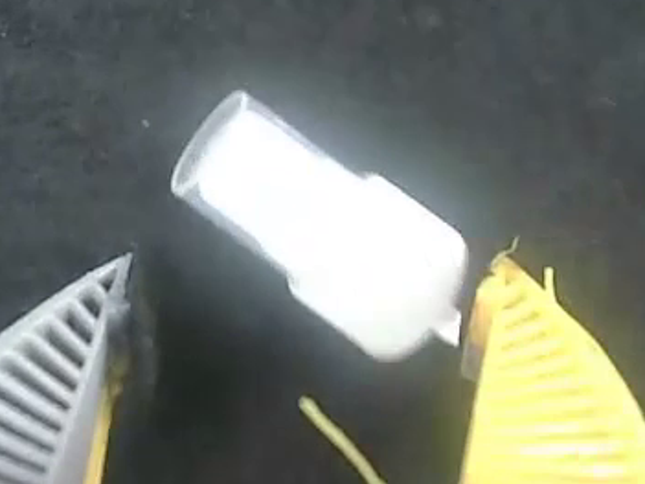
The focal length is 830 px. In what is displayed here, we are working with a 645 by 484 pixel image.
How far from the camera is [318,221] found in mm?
119

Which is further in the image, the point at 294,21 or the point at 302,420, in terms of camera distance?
the point at 302,420

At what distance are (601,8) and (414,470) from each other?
0.089 meters

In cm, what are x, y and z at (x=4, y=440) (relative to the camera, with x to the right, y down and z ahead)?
(-3.5, 2.2, 9.2)

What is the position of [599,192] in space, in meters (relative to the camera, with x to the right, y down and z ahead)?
(0.046, -0.009, 0.146)

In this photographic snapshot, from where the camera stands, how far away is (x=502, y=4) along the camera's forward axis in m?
0.131

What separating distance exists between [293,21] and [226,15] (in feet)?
0.034

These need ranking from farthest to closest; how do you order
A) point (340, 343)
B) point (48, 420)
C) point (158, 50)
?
point (340, 343), point (158, 50), point (48, 420)

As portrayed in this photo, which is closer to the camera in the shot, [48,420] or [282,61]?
[48,420]

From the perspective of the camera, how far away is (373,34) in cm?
12.9

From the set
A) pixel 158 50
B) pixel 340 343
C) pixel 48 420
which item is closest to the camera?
pixel 48 420

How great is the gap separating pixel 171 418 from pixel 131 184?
0.045m

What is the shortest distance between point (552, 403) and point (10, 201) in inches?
3.29

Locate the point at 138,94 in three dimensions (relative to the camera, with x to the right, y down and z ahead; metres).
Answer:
(-0.028, -0.023, 0.125)

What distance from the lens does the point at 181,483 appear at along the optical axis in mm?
156

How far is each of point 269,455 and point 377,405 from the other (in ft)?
0.072

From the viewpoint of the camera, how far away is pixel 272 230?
4.68 inches

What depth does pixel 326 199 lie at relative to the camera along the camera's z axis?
11.9 centimetres

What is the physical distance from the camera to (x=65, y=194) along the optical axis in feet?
0.424

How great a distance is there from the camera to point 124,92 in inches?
4.91

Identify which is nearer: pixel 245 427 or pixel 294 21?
pixel 294 21

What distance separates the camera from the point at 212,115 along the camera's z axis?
128 mm

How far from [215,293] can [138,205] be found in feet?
0.068
